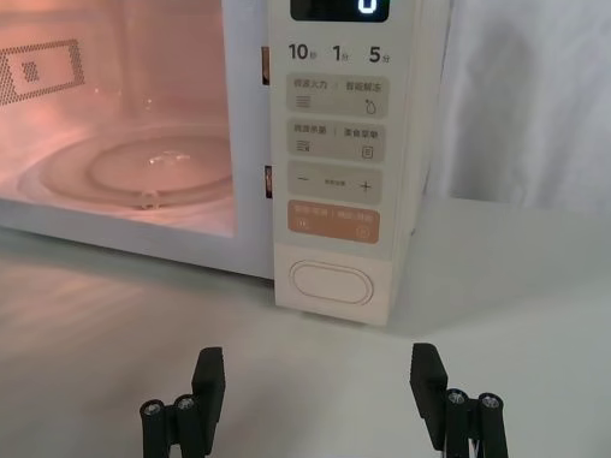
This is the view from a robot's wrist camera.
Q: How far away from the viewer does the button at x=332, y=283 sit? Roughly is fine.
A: Around 32 centimetres.
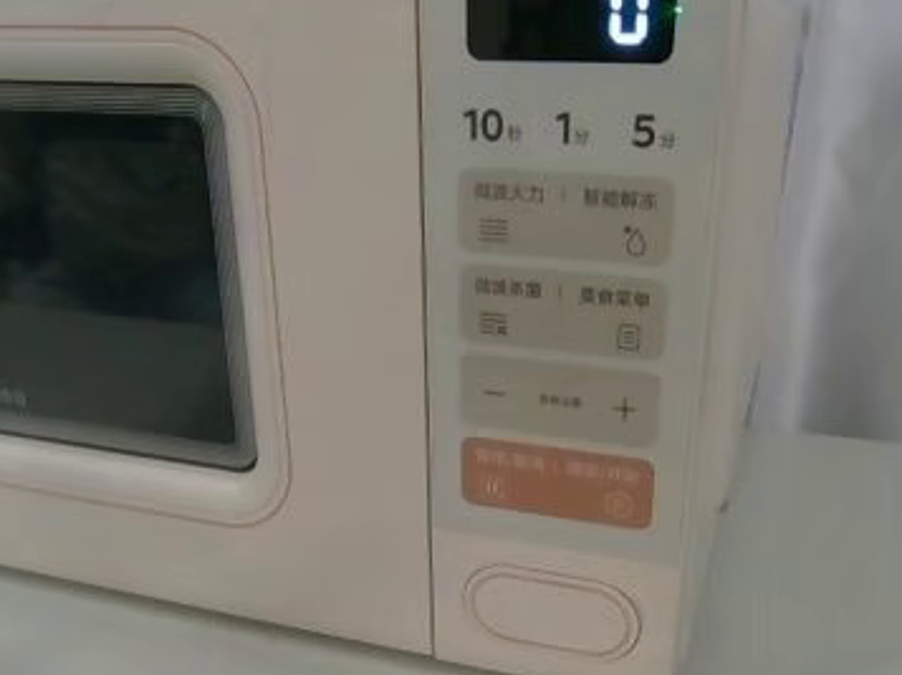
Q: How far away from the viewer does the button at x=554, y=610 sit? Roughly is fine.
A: Around 32 centimetres.
